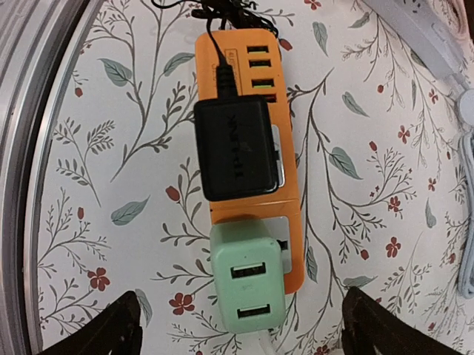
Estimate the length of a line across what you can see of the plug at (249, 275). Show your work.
Actual span ≈ 2.5 cm
Endpoints: (214, 280), (282, 271)
Apparent span = √((282 - 214)² + (280 - 271)²) = 69 px
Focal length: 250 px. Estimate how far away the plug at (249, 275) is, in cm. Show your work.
Depth = focal length × actual span / apparent span = 250 × 2.5 / 69 = 9.1 cm
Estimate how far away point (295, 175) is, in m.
0.135
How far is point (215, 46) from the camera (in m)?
0.130
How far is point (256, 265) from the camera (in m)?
0.087
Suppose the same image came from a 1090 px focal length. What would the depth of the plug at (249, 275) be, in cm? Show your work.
Depth = focal length × actual span / apparent span = 1090 × 2.5 / 69 = 39.5 cm
